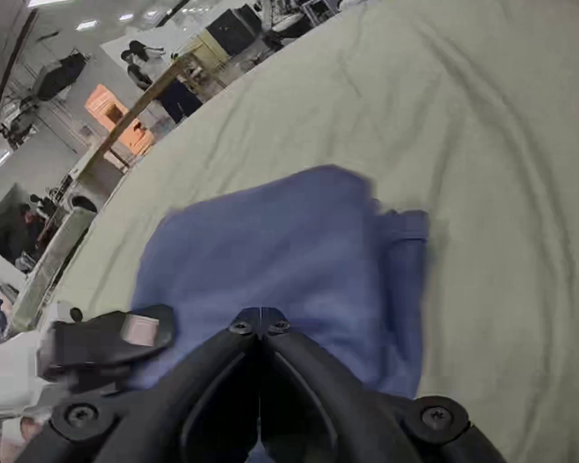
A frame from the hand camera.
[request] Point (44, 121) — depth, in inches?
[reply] I'd estimate 186.6 inches.
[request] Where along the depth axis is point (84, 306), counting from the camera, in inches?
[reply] 15.8 inches from the camera.
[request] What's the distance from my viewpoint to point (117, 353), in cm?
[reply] Roughly 12.6 centimetres from the viewpoint.
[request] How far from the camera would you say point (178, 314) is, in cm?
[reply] Depth: 15.3 centimetres.
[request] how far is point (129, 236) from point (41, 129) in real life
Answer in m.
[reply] Approximately 8.795 metres.
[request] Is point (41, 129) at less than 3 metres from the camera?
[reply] No
